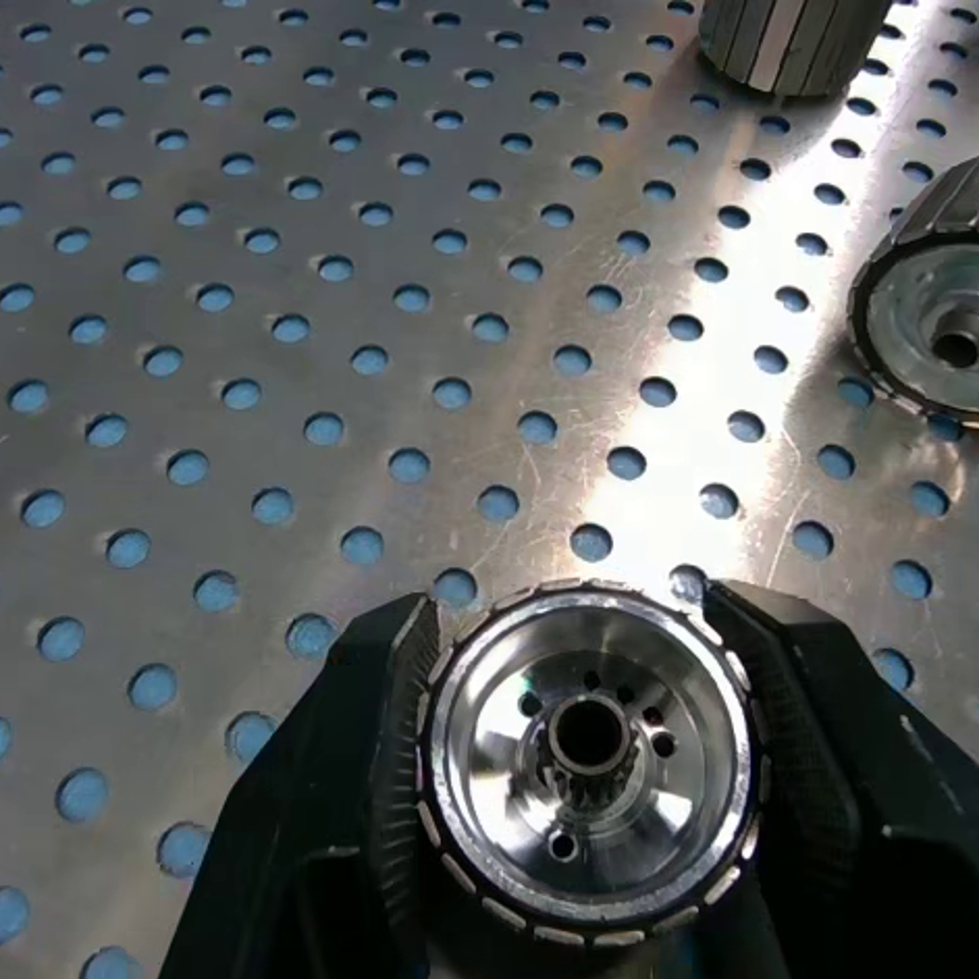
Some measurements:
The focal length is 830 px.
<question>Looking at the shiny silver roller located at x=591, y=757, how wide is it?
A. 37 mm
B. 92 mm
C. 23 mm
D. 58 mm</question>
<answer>A.</answer>
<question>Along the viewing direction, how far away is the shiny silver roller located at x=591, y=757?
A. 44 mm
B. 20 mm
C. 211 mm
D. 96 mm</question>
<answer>D.</answer>
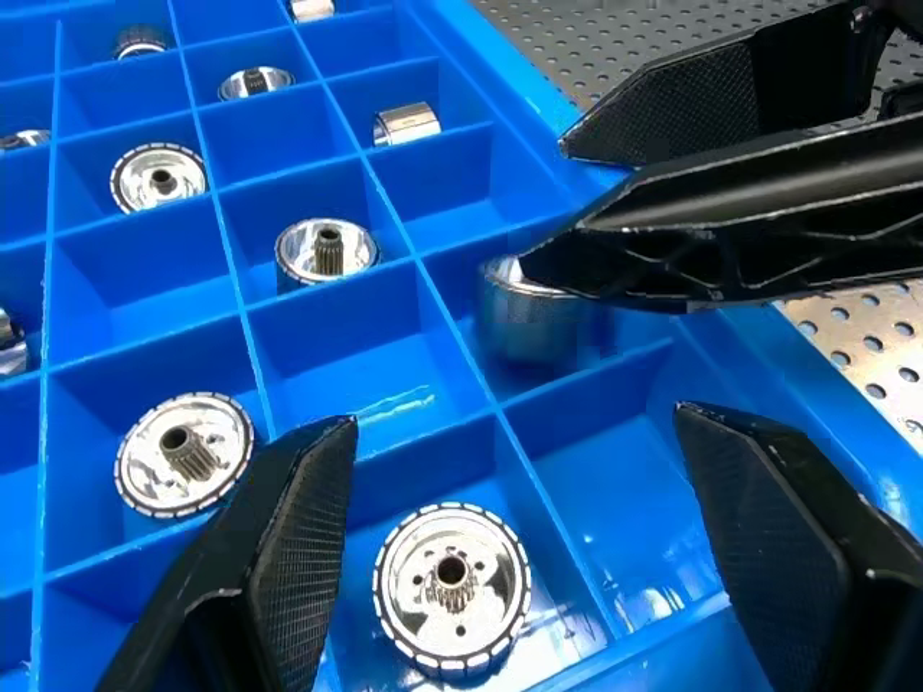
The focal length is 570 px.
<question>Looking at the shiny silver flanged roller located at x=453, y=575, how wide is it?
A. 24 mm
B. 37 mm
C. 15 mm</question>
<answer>B.</answer>
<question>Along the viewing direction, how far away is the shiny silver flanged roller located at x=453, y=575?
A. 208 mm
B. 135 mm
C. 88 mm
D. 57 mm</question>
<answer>B.</answer>
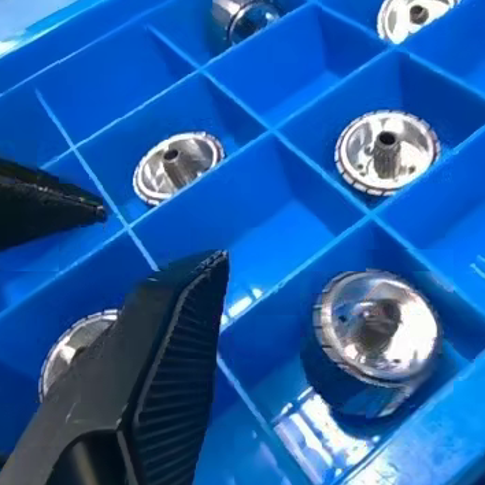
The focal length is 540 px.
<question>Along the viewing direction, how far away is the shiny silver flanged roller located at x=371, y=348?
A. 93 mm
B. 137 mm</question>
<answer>B.</answer>
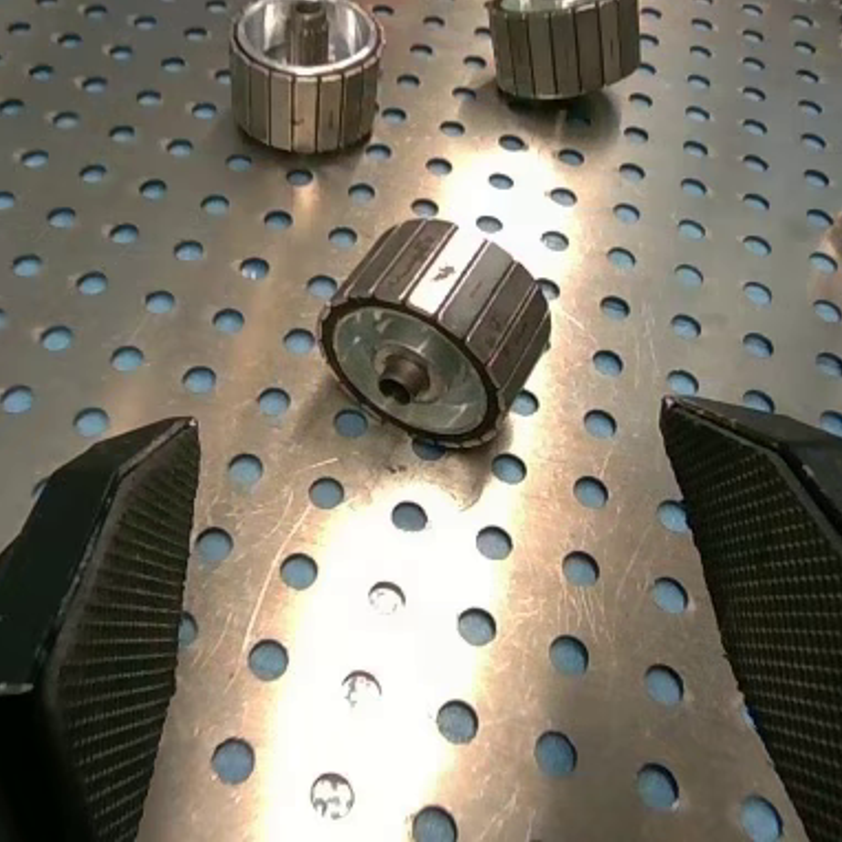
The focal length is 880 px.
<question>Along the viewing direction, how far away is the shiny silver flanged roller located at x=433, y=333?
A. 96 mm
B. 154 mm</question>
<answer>B.</answer>
